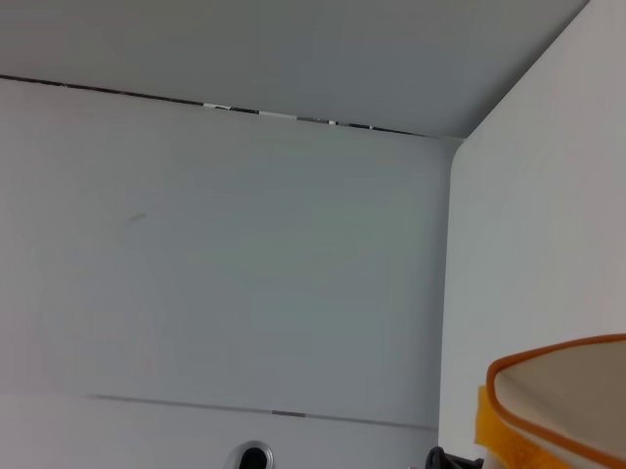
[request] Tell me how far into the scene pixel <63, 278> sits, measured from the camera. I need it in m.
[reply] 0.81 m
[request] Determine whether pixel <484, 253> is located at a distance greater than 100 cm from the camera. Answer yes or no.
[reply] no
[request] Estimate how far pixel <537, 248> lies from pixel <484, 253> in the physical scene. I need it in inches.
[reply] 5 in
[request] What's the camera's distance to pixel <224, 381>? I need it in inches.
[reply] 32 in
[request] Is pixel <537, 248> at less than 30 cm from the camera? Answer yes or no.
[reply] no
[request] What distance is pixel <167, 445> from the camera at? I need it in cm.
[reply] 79 cm
